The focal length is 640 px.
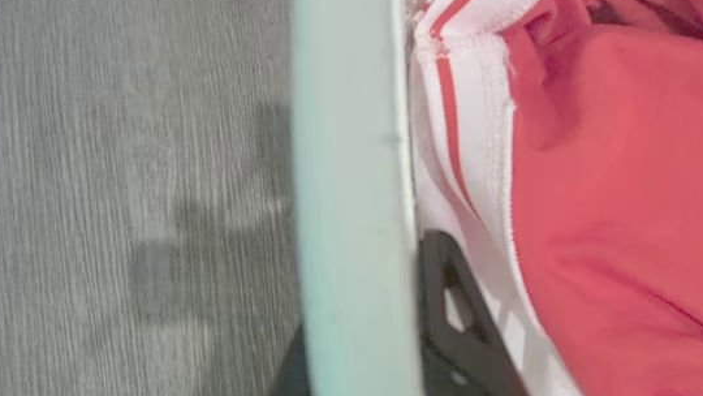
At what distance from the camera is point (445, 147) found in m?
0.141

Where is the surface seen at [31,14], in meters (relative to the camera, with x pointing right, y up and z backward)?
(-0.179, 0.103, -0.372)

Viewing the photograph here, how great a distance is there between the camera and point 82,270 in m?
0.376

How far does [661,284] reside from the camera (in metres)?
0.146

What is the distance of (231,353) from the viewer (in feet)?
1.242

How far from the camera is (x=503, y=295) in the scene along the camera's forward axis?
0.485ft

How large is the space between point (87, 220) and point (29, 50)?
0.333ft

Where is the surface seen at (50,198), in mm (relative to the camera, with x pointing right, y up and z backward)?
(-168, 0, -375)

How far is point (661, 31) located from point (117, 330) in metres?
0.326

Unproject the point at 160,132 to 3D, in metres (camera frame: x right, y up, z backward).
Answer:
(-0.107, 0.038, -0.374)

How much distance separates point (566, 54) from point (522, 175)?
35 millimetres

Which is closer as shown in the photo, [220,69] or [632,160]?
[632,160]

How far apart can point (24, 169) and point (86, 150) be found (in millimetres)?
36

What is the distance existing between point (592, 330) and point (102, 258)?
0.301 m

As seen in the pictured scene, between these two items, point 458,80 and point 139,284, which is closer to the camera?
point 458,80

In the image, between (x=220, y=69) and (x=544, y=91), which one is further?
(x=220, y=69)

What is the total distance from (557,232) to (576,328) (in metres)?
0.024

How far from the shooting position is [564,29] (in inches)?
6.26

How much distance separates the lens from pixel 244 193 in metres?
0.376

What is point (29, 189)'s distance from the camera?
0.375 meters

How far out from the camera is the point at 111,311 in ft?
1.238
